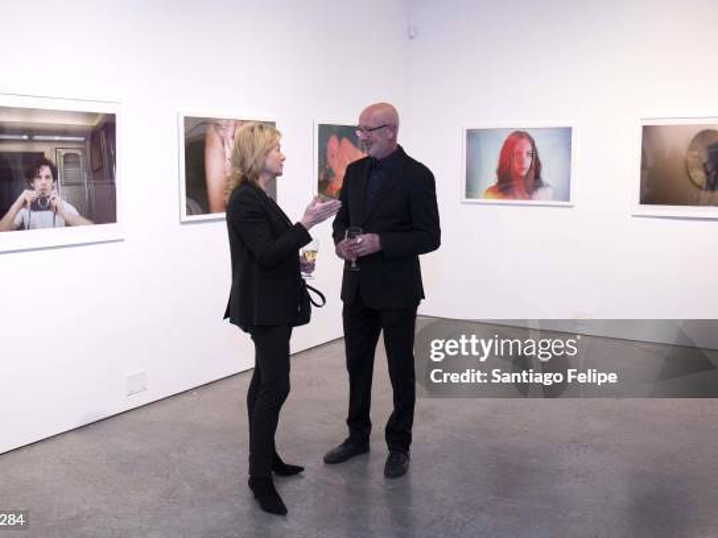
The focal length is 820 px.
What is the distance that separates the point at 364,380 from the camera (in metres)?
5.01

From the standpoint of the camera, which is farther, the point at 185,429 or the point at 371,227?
the point at 185,429

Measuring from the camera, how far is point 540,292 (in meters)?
9.00

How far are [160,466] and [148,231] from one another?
1.95m

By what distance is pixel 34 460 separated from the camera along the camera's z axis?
501cm

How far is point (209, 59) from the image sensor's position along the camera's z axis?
6.59 metres

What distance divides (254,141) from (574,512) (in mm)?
2547

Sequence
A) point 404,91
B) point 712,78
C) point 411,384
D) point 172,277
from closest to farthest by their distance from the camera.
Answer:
point 411,384
point 172,277
point 712,78
point 404,91

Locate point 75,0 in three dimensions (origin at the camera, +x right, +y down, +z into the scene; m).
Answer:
(-1.87, -1.77, 5.37)

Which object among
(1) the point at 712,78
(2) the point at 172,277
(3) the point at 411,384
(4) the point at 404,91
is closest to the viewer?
(3) the point at 411,384

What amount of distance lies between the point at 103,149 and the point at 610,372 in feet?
15.3

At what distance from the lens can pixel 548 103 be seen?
874 cm

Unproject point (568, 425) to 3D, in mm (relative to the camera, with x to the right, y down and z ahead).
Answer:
(1487, 1112, 5865)

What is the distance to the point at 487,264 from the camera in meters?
9.31

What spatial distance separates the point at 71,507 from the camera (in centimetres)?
434

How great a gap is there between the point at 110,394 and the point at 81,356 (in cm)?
42

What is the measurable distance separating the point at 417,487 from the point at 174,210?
301 centimetres

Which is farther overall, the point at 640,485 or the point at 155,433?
the point at 155,433

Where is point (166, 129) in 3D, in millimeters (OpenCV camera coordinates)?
(-1466, -1063, 6228)

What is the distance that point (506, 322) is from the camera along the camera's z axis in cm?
918

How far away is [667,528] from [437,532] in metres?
1.17

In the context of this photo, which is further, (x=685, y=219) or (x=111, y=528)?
(x=685, y=219)

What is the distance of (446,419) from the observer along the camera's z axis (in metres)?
5.93
